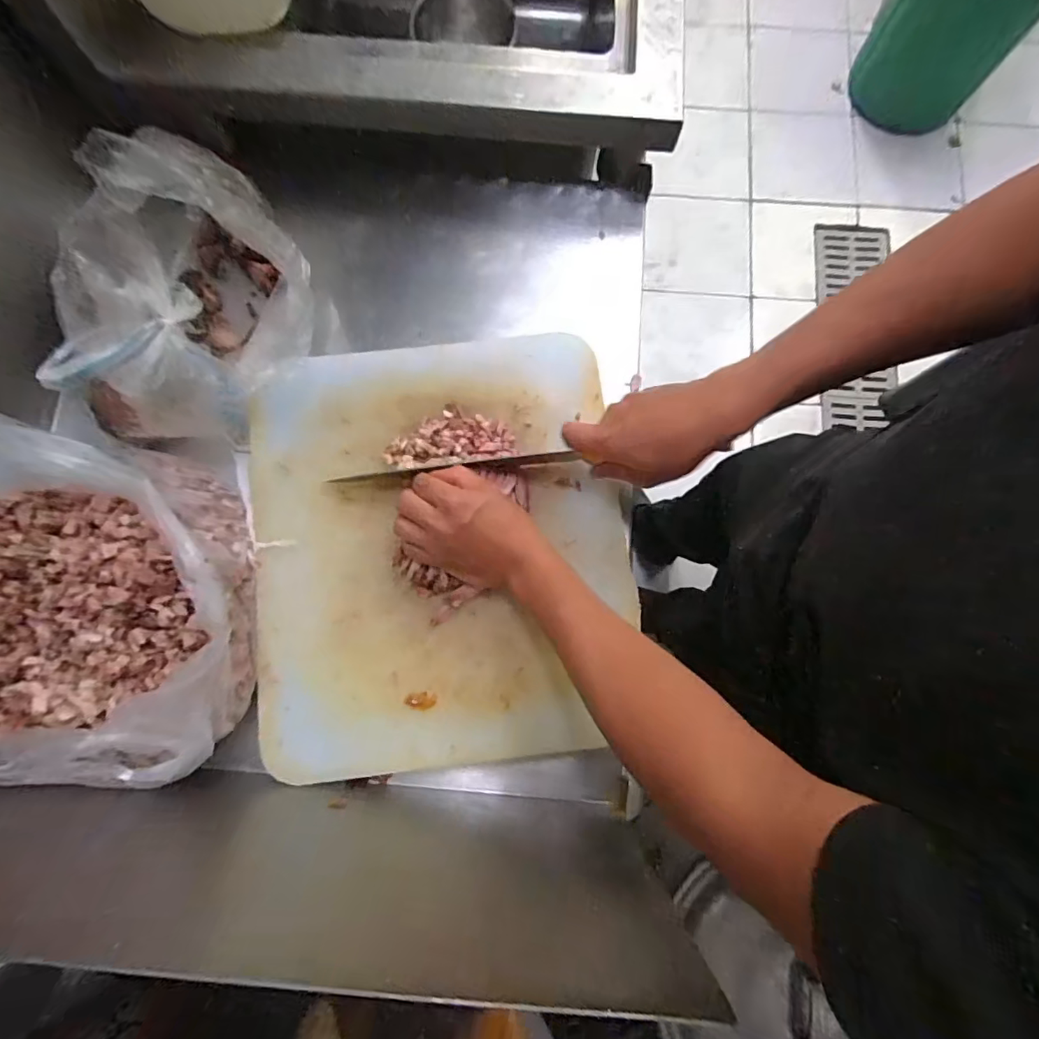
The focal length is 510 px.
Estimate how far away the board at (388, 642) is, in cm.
47.5
